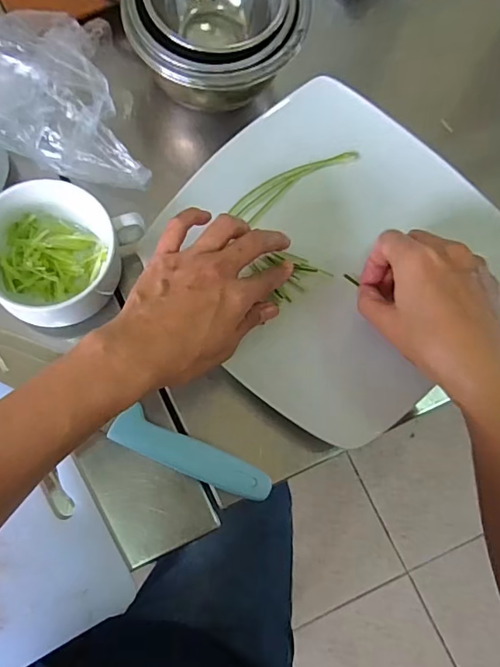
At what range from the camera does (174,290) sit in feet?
1.024

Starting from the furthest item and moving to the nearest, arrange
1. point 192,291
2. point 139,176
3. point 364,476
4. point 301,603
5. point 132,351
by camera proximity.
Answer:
point 364,476
point 301,603
point 139,176
point 192,291
point 132,351

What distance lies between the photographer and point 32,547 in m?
0.318

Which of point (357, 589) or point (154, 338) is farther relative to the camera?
point (357, 589)

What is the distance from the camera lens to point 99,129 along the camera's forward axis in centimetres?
37.7

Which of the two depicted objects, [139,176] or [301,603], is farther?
[301,603]

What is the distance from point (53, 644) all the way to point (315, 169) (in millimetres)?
419

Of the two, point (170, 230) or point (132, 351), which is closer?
point (132, 351)

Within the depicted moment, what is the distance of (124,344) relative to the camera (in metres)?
0.284

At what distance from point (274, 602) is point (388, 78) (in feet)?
4.149

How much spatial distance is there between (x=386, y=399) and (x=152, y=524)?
26.3 centimetres

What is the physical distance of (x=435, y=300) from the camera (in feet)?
1.048

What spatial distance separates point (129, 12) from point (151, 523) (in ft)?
1.450

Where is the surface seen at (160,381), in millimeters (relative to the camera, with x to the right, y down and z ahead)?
(-56, 30, 289)

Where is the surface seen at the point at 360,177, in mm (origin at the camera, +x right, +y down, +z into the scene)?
(89, -127, 434)

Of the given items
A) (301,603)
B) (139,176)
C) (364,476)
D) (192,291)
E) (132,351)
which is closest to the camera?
(132,351)

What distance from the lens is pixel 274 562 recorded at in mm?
571

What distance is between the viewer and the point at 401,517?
1173 millimetres

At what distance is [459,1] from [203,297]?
1.132 metres

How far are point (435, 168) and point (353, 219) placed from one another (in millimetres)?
74

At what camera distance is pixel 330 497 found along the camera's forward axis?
1.162 m

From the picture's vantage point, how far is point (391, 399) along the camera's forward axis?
1.227 ft

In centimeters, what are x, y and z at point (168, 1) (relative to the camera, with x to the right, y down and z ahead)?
(-6.8, -25.9, 40.8)
